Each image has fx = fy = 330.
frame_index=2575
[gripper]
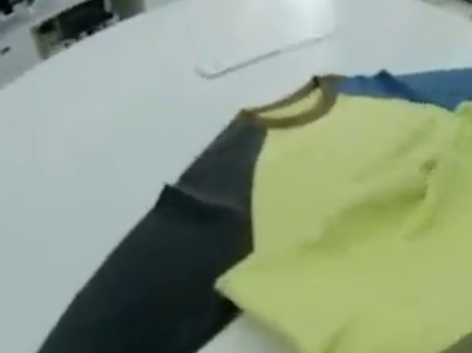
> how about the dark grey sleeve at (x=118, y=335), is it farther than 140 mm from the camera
yes
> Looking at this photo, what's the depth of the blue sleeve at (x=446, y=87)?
412 mm
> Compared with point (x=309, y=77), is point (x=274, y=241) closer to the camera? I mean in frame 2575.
yes
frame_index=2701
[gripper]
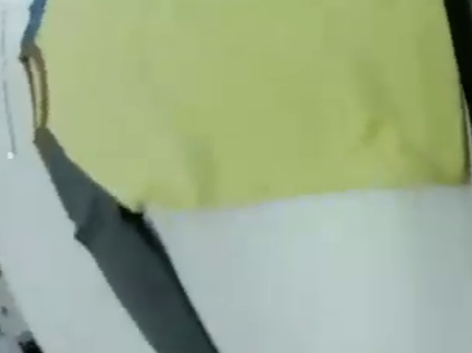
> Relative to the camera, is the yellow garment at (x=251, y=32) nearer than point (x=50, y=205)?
yes
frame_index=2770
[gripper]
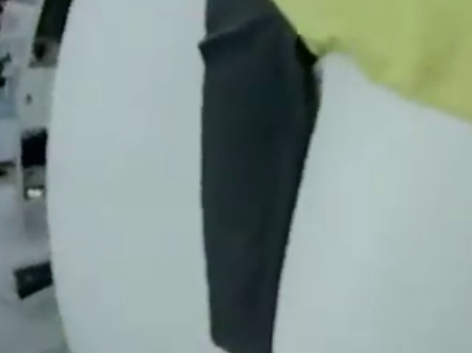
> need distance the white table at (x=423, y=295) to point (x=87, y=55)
727 mm
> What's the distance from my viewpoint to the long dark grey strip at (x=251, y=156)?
281 mm
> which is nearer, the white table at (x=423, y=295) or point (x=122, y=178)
the white table at (x=423, y=295)
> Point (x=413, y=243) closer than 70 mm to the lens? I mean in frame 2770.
no
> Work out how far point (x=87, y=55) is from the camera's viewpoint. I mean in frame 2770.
635 mm
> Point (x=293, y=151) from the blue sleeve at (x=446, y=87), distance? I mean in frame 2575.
279 mm
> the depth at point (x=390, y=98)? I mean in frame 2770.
191 mm
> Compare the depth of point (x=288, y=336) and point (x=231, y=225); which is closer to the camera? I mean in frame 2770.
point (x=288, y=336)
